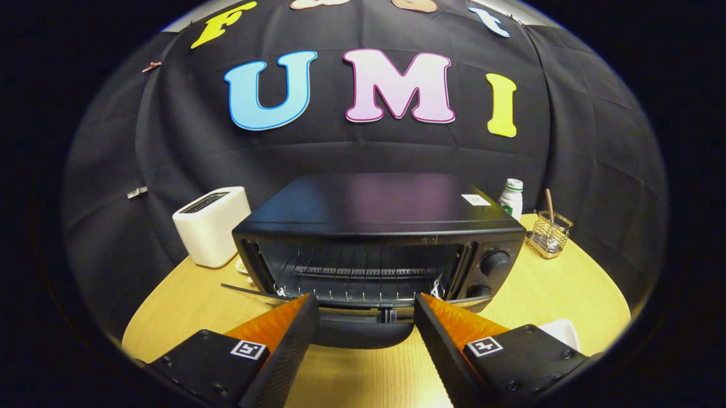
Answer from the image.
What depth would a depth sensor at the camera report for the black toaster oven at (378, 240)? [centimetres] Return JSON.
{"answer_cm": 19.1}
Work out whether pixel (464, 358) or pixel (262, 75) is the more distant one. Return JSON.
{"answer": "pixel (262, 75)"}
Pixel (516, 230): less than 30cm from camera? Return JSON.
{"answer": true}
Estimate how far pixel (464, 358) lies from the black toaster oven at (378, 240) in the physical scene. [centimetres] Return JSON.
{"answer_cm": 14.2}
How far off is pixel (516, 230) from pixel (246, 309)? [centimetres] Return JSON.
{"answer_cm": 44.3}
Depth reading at pixel (510, 204)? [centimetres] Return JSON.
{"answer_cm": 35.9}
Work out how far pixel (262, 75) is from pixel (510, 204). [centimetres] Return JSON.
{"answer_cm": 84.3}
